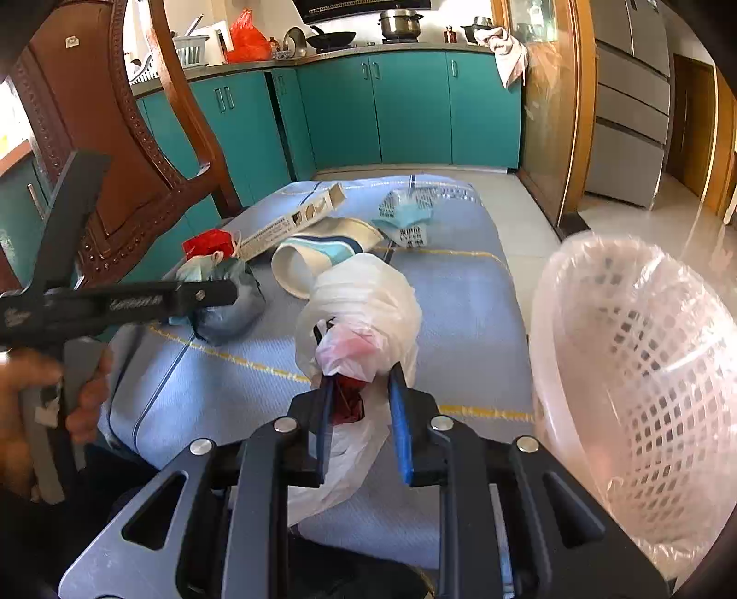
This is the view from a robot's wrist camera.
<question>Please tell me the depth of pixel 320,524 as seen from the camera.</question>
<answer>I'd estimate 11.6 cm.</answer>
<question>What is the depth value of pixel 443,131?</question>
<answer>I'd estimate 131.6 cm.</answer>
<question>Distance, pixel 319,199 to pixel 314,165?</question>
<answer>It comes to 152.4 cm.</answer>
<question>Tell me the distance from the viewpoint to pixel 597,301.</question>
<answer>Somewhere near 19.7 cm.</answer>
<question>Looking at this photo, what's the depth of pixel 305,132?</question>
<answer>Close to 136.9 cm.</answer>
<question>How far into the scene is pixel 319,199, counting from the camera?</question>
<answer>Roughly 24.0 cm from the viewpoint.</answer>
